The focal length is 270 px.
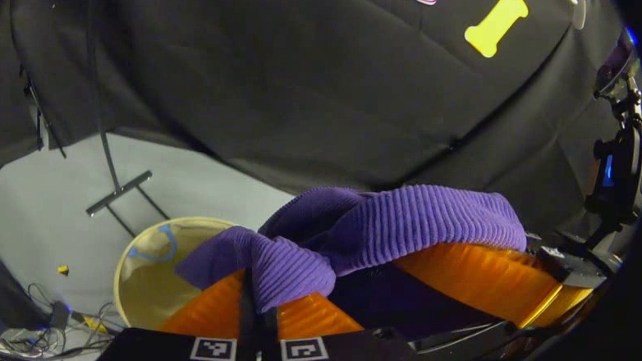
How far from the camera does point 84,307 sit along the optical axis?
499mm

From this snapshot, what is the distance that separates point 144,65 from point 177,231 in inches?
22.68

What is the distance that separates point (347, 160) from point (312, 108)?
29.5 cm

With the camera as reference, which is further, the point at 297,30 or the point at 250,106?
the point at 250,106

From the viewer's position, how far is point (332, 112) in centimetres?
78.2

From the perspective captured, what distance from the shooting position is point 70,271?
53.1cm

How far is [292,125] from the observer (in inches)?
32.53

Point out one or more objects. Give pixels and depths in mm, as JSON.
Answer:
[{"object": "laundry hamper", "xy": [144, 261], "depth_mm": 432}, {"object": "purple sweater", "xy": [391, 227], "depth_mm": 132}]

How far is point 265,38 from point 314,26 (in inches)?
5.10

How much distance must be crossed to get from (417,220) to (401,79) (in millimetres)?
668

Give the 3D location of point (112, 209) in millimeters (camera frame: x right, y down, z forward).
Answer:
(-735, 151, 731)

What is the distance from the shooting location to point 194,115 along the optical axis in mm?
782

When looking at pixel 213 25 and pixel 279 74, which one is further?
pixel 279 74

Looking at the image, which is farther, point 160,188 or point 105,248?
point 160,188

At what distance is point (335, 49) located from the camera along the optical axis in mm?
594

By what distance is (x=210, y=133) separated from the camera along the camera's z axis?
2.814 ft

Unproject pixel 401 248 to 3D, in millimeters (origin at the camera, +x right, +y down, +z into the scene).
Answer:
(43, 40, 127)

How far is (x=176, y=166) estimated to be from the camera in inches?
37.39
